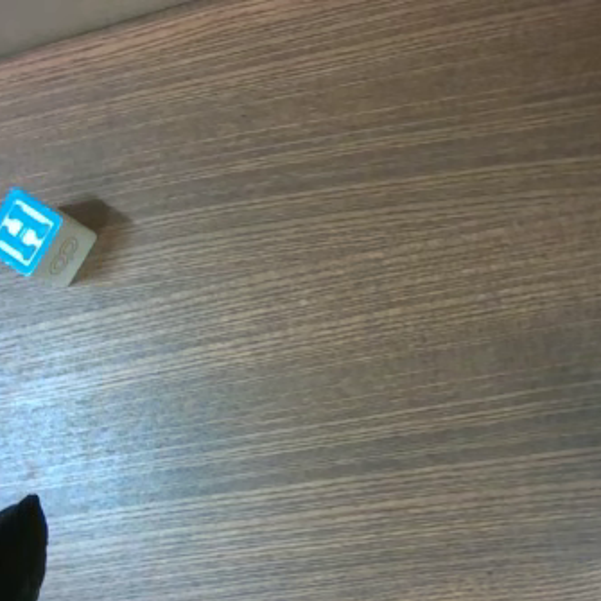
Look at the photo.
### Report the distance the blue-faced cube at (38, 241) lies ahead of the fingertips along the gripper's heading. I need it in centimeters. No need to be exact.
Approximately 17 centimeters.

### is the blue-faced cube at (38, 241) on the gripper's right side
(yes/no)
No.

